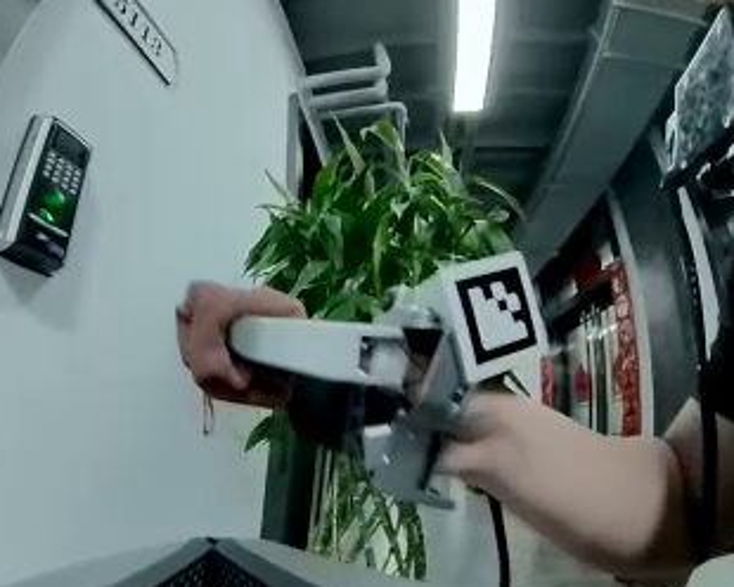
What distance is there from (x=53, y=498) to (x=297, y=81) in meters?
2.319

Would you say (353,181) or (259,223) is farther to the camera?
(259,223)

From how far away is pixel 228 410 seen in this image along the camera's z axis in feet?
2.494

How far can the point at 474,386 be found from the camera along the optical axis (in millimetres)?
207

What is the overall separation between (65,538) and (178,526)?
0.938 ft

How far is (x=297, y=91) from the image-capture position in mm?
1985

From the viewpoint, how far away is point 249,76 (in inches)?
45.71

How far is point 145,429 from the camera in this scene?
0.447m

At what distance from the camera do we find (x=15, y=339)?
24.7cm

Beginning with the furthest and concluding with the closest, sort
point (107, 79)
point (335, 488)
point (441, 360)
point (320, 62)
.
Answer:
point (320, 62)
point (335, 488)
point (107, 79)
point (441, 360)

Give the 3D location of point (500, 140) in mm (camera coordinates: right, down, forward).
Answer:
(1236, -1351, 3369)

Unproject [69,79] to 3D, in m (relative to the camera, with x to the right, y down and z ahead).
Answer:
(-0.366, -0.330, 0.360)

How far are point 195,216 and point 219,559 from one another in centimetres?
72.1

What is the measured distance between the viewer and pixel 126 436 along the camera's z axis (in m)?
0.401

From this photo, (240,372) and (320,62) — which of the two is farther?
(320,62)

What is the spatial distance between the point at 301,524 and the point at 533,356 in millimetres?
1789

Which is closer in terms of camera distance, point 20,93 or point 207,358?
point 207,358

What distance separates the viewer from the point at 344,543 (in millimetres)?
702

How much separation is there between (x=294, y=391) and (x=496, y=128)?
3.549 m

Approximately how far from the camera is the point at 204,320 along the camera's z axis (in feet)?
0.617

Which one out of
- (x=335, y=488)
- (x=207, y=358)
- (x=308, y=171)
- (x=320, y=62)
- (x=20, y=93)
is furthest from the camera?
(x=320, y=62)

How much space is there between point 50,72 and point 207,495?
0.807m

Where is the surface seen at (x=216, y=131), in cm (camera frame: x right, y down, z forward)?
(-34.3, -42.5, 83.8)
